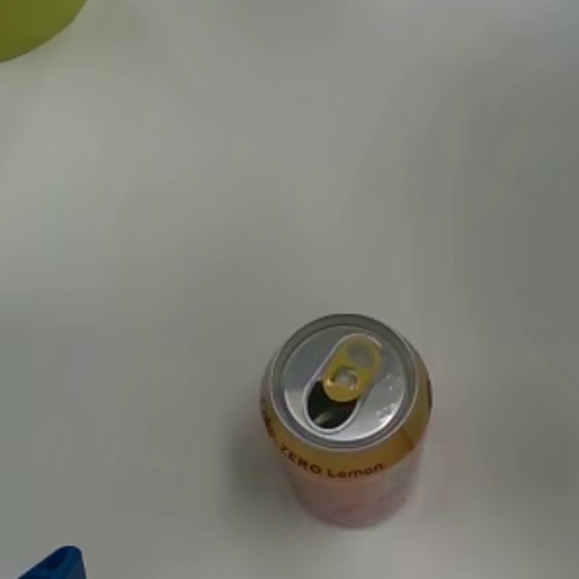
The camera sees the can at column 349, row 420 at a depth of 27.8 centimetres.
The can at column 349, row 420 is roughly 6.1 centimetres across.
